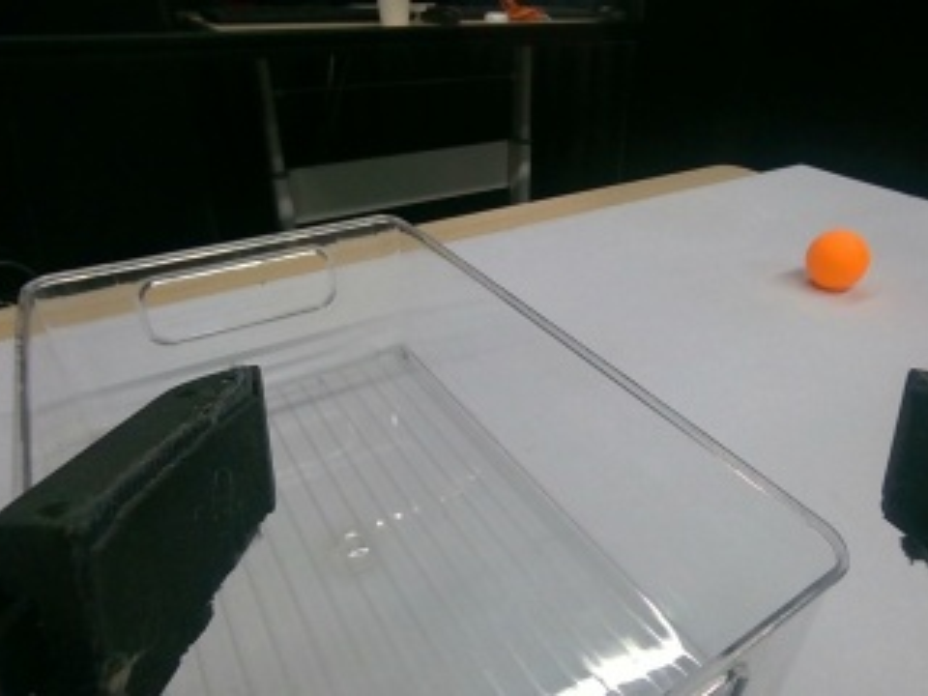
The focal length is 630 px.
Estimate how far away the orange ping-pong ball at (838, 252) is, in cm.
44.4
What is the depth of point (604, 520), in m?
0.249
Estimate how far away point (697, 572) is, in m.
0.206
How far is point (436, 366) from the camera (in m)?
0.349
